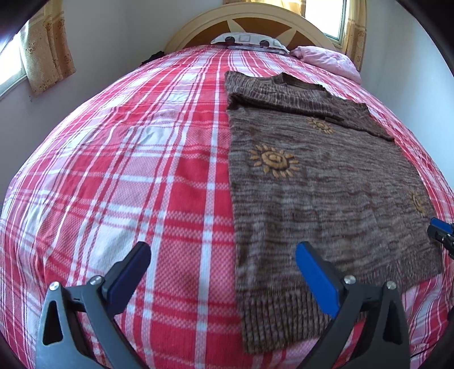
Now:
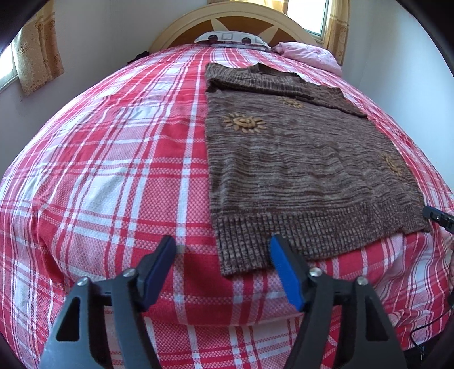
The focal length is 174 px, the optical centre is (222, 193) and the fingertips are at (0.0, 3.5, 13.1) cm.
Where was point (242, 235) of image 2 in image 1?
[268, 318]
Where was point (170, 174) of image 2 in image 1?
[189, 238]
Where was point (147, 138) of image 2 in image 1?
[160, 178]
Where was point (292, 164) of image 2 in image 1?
[327, 224]
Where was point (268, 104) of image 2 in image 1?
[298, 130]
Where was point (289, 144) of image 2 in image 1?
[324, 192]
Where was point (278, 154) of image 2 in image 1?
[313, 210]
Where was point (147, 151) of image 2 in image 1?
[160, 198]
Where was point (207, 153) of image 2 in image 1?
[233, 211]
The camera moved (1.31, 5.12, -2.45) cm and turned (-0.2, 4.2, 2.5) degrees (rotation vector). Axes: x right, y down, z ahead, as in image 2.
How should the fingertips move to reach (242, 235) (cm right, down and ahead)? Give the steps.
In image 1: (268, 318)
Lens distortion: too large to triangulate
Estimated depth ≈ 11.6 cm
Right of the camera = (x - centre x) · depth / focal length = (242 - 222) · 11.6 / 174 = 1.3 cm
Down from the camera = (y - centre y) · depth / focal length = (235 - 193) · 11.6 / 174 = 2.8 cm
Offset = (right, down, depth) - fingertips = (1.3, 2.8, 11.6) - (0.0, 3.5, 13.1) = (1.3, -0.7, -1.5) cm
Between the fingers? yes
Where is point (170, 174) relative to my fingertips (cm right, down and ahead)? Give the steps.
In image 1: (189, 238)
Lens distortion: small
With the camera's turn undone = (189, 238) rotated by (0.2, -4.2, -2.5) degrees = (178, 240)
Disparity in y = 240 - 174 = 66 px
Pixels from centre = 240 - 193 = 47 px
Depth = (focal length · move down - pixels from centre · move ahead) / disparity = (174 · 5.12 - 47 · (-2.45)) / 66 = (890.88 - (-115.15)) / 66 = 1006.03 / 66 = 15.2 cm
Right of the camera = (x - centre x) · depth / focal length = (170 - 222) · 15.2 / 174 = -4.5 cm
Down from the camera = (y - centre y) · depth / focal length = (174 - 193) · 15.2 / 174 = -1.7 cm
Offset = (right, down, depth) - fingertips = (-4.5, -1.7, 15.2) - (0.0, 3.5, 13.1) = (-4.5, -5.2, 2.1) cm
Between the fingers? no
